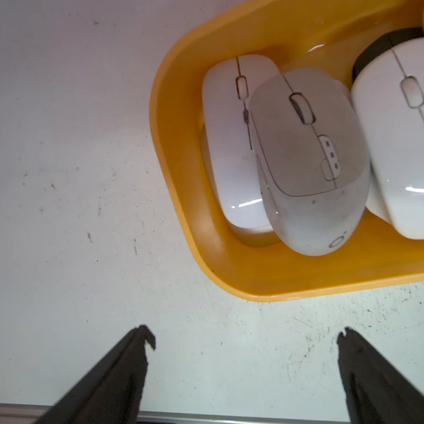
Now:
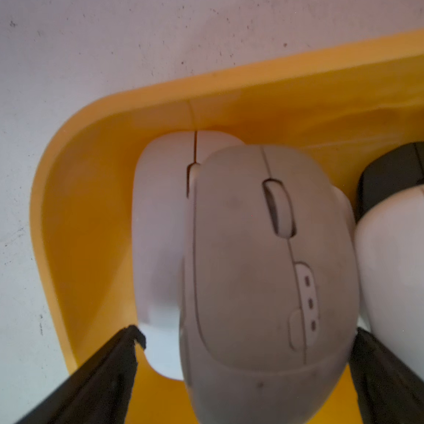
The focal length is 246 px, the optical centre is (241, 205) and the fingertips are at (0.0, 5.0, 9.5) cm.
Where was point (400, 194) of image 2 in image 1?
[378, 56]
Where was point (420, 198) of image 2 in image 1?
[390, 54]
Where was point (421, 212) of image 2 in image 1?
[390, 61]
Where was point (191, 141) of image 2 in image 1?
[235, 64]
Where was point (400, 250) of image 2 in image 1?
[379, 89]
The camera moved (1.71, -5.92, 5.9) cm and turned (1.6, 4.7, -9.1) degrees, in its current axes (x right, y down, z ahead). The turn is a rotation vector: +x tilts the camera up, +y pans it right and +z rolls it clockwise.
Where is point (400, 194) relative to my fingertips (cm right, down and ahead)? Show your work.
Same point in image 1: (378, 56)
Lens distortion: small, but non-square pixels can throw off triangulation
Estimated depth ≈ 9.0 cm
Right of the camera = (x − centre x) × depth ÷ focal length = (400 − 241) × 9.0 ÷ 246 = 5.8 cm
Down from the camera = (y − centre y) × depth ÷ focal length = (194 − 205) × 9.0 ÷ 246 = -0.4 cm
Offset = (right, down, depth) − fingertips = (5.8, -0.4, 9.0) − (0.0, 5.0, 9.5) = (5.8, -5.4, -0.5) cm
Between the fingers? no
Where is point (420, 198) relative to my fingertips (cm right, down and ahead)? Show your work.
Same point in image 1: (390, 54)
Lens distortion: small, but non-square pixels can throw off triangulation
Estimated depth ≈ 8.6 cm
Right of the camera = (x − centre x) × depth ÷ focal length = (420 − 241) × 8.6 ÷ 246 = 6.3 cm
Down from the camera = (y − centre y) × depth ÷ focal length = (198 − 205) × 8.6 ÷ 246 = -0.2 cm
Offset = (right, down, depth) − fingertips = (6.3, -0.2, 8.6) − (0.0, 5.0, 9.5) = (6.3, -5.2, -0.9) cm
Between the fingers? no
